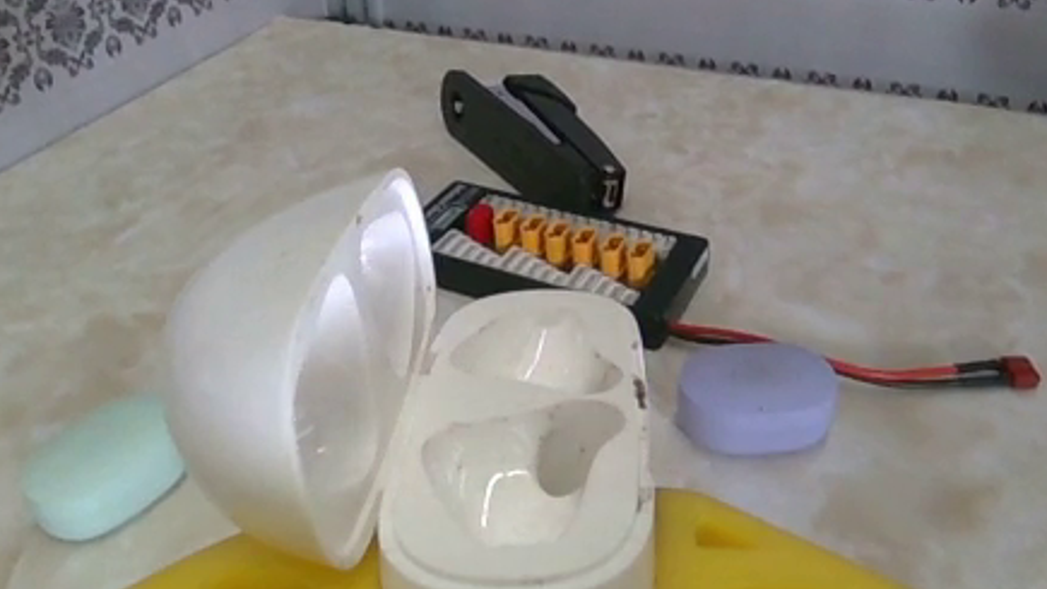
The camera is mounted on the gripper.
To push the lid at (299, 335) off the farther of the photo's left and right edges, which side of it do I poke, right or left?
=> left
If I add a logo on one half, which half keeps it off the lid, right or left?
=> right
